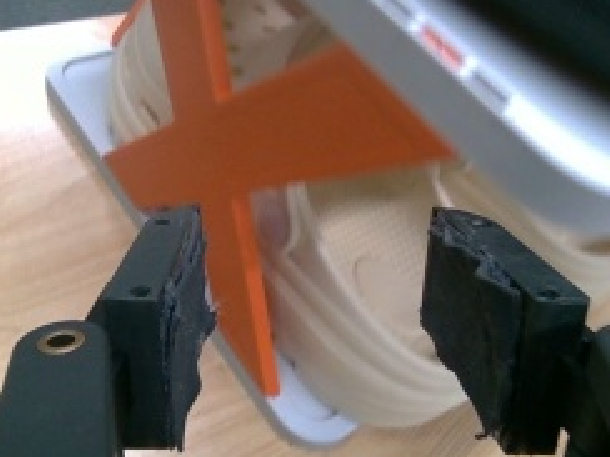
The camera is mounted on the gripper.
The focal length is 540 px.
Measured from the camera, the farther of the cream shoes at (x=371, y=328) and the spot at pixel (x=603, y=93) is the cream shoes at (x=371, y=328).
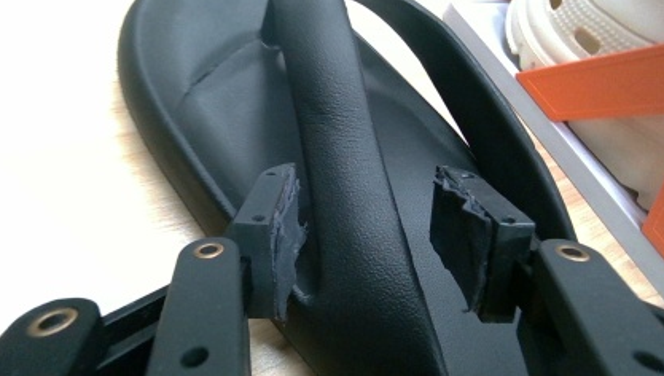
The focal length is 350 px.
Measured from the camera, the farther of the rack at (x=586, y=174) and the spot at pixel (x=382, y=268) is the rack at (x=586, y=174).
